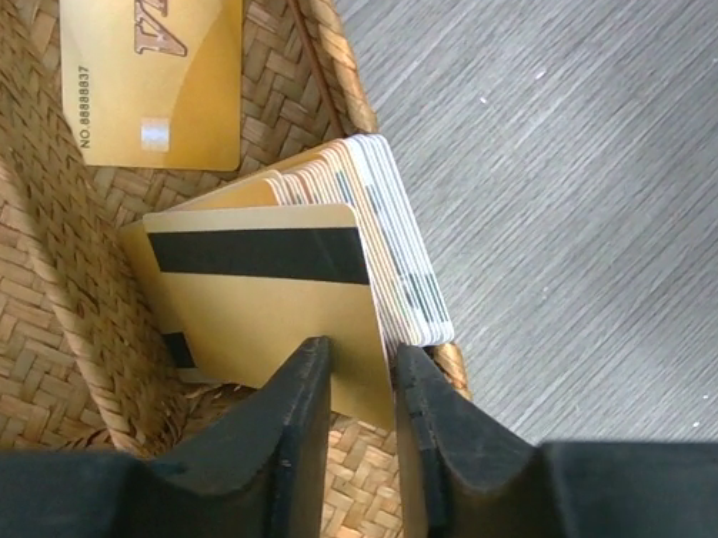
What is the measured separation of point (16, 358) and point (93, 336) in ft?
0.25

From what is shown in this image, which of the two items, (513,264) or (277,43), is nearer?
(277,43)

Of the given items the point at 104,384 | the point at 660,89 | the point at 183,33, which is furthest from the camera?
the point at 660,89

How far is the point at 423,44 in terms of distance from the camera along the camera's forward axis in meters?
0.20

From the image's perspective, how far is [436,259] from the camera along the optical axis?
21.6 centimetres

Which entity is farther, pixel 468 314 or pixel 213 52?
pixel 468 314

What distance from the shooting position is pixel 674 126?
0.22m

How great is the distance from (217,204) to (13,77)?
6.3 centimetres

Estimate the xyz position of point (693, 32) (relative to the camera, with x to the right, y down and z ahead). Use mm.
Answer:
(116, -82, 211)

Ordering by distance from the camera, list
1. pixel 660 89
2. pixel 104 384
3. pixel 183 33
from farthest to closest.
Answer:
pixel 660 89 → pixel 183 33 → pixel 104 384

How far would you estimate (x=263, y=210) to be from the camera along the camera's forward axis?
0.15 metres

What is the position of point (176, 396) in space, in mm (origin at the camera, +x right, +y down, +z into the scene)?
(-57, 39, 192)

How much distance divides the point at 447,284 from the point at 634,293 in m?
0.07

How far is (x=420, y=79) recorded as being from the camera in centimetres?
20.4

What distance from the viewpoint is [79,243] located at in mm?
162

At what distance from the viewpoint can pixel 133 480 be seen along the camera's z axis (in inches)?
1.33

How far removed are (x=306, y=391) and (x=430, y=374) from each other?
2.5 cm

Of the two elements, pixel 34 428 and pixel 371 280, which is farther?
pixel 34 428

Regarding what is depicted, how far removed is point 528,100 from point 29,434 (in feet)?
0.67

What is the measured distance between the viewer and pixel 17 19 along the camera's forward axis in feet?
0.60

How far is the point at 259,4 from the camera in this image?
0.19m

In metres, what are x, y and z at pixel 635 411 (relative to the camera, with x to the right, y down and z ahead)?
(0.107, 0.055, 0.235)

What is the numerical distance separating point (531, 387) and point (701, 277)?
7.6cm
